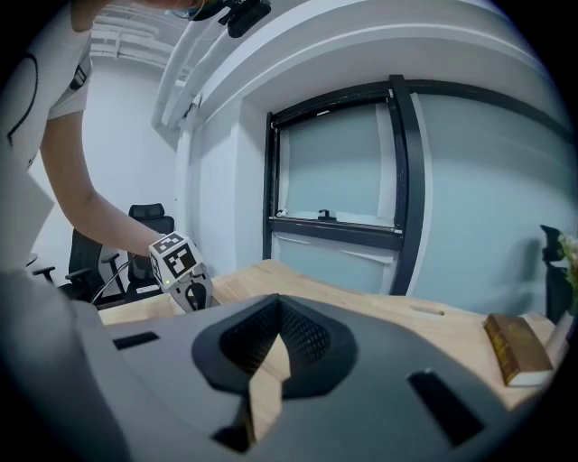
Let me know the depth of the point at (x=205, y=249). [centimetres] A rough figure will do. The depth is 122 centimetres.
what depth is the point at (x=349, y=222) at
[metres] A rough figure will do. About 0.74 metres.
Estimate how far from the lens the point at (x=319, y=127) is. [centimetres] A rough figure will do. 78 centimetres from the camera.
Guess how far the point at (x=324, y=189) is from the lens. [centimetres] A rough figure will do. Roughly 83 centimetres.
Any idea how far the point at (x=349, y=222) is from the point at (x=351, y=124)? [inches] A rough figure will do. approx 24 inches
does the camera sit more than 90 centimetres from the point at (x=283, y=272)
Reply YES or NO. NO
